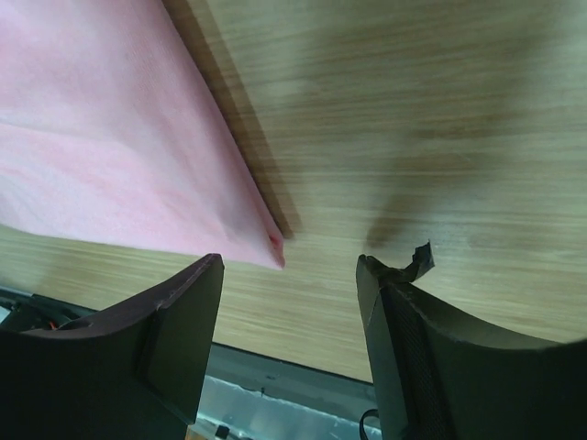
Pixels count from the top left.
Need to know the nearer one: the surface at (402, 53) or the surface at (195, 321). Should be the surface at (402, 53).
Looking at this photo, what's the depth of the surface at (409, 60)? It's 0.089 m away.
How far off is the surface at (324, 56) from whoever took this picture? 0.096 m.
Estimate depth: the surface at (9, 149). The camera is 0.165 m from the surface at (9, 149).
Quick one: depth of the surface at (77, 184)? The camera is 0.169 m from the surface at (77, 184).
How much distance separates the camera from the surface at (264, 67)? Somewhere near 0.105 m.
